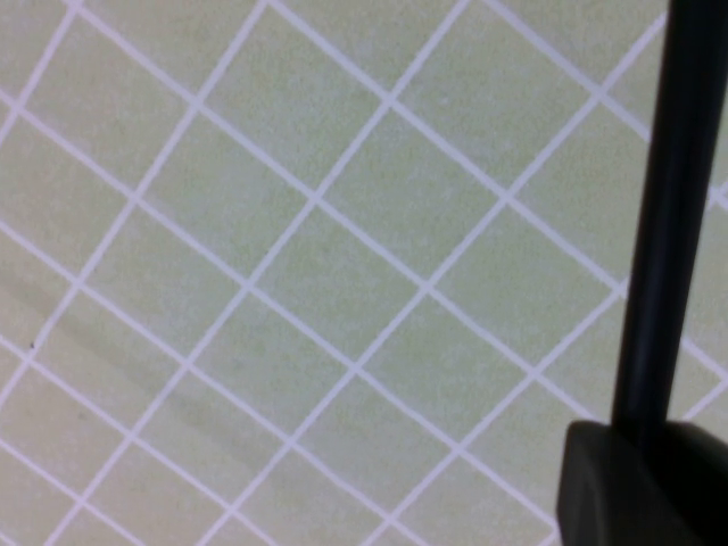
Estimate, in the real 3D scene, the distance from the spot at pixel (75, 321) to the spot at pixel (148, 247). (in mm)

41mm.

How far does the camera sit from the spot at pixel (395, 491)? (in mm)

264mm.

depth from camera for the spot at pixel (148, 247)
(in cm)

24.2cm.

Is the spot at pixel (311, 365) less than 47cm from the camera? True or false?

True.

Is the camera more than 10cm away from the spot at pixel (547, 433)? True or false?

True.

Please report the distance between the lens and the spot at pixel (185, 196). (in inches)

9.3in.

